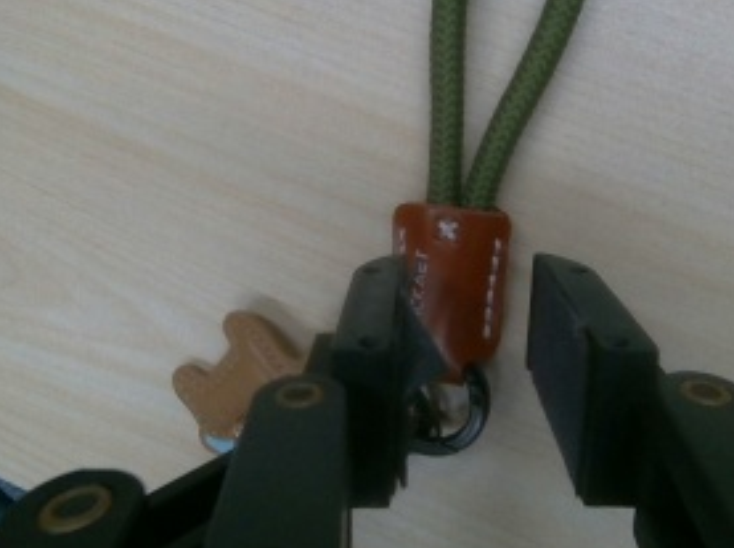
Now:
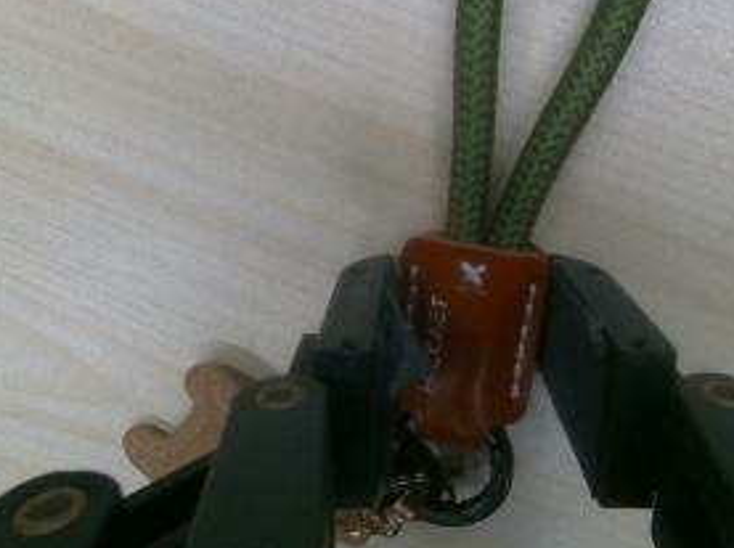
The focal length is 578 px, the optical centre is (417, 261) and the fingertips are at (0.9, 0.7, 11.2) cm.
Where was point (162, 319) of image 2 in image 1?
[206, 277]
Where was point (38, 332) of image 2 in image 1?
[110, 289]
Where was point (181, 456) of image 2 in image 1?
[217, 393]
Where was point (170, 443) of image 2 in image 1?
[209, 379]
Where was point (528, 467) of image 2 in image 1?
[501, 392]
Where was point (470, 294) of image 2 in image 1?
[446, 247]
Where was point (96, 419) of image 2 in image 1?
[152, 361]
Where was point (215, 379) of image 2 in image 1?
[247, 323]
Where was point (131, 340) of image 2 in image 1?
[181, 295]
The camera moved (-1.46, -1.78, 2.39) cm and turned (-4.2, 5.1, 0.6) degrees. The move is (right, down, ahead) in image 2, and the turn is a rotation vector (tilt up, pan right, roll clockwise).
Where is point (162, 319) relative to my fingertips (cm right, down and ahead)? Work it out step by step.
Same point in image 1: (206, 277)
Lens distortion: small
With the camera's turn undone = (206, 277) rotated by (4.2, -5.1, -0.6) degrees = (145, 237)
Disparity in y = 237 - 319 = -82 px
Pixels from centre = 237 - 261 = -24 px
Depth = (focal length · move down - pixels from centre · move ahead) / disparity = (578 · (-1.78) - (-24) · 2.39) / (-82) = (-1028.84 - (-57.36)) / (-82) = -971.48 / (-82) = 11.8 cm
Right of the camera = (x - centre x) · depth / focal length = (162 - 417) · 11.8 / 578 = -5.2 cm
Down from the camera = (y - centre y) · depth / focal length = (319 - 261) · 11.8 / 578 = 1.2 cm
Offset = (right, down, depth) - fingertips = (-5.2, 1.2, 11.8) - (0.9, 0.7, 11.2) = (-6.1, 0.5, 0.6) cm
Would the fingertips close on that exact spot? no
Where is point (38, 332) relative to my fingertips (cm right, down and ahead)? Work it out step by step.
Same point in image 1: (110, 289)
Lens distortion: small
With the camera's turn undone = (110, 289) rotated by (4.2, -5.1, -0.6) degrees = (41, 251)
Disparity in y = 251 - 332 = -81 px
Pixels from centre = 251 - 261 = -10 px
Depth = (focal length · move down - pixels from centre · move ahead) / disparity = (578 · (-1.78) - (-10) · 2.39) / (-81) = (-1028.84 - (-23.9)) / (-81) = -1004.94 / (-81) = 12.4 cm
Right of the camera = (x - centre x) · depth / focal length = (38 - 417) · 12.4 / 578 = -8.1 cm
Down from the camera = (y - centre y) · depth / focal length = (332 - 261) · 12.4 / 578 = 1.5 cm
Offset = (right, down, depth) - fingertips = (-8.1, 1.5, 12.4) - (0.9, 0.7, 11.2) = (-9.0, 0.8, 1.2) cm
Would the fingertips close on that exact spot? no
